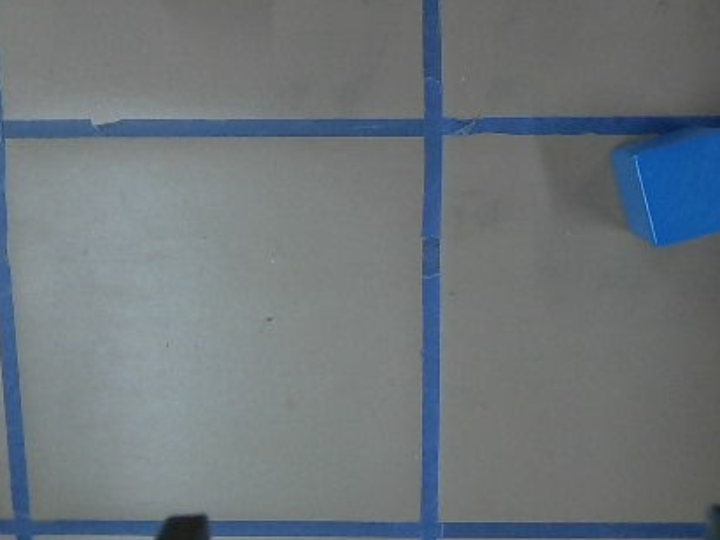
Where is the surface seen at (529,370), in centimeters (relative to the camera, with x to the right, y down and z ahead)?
(9.9, 5.9, 47.3)

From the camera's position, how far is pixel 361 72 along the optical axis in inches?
17.51

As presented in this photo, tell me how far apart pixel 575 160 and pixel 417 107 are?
0.09m

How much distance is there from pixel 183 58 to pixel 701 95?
0.29 m

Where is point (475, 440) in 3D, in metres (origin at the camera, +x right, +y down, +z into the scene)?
(0.068, 0.101, 0.483)

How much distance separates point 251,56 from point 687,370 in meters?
0.31

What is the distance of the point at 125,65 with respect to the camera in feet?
1.48

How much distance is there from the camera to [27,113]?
1.505 ft

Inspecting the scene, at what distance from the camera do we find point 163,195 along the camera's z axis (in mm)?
464

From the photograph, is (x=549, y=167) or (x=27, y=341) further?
(x=27, y=341)

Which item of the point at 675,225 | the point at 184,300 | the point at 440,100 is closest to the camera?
the point at 675,225

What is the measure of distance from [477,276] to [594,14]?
15.7 cm

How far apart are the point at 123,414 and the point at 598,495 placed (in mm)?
286

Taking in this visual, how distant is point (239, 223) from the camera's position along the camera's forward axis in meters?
0.47

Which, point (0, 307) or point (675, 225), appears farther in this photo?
point (0, 307)

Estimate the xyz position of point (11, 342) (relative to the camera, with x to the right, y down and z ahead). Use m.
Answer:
(-0.202, 0.042, 0.483)

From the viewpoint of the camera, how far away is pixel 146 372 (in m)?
0.48

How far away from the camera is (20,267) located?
475mm

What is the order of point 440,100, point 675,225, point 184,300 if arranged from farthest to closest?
point 184,300, point 440,100, point 675,225

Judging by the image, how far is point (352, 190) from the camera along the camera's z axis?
458 millimetres

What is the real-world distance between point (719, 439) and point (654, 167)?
18.3 centimetres

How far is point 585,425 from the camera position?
1.568 feet

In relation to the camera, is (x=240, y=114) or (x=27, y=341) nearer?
(x=240, y=114)
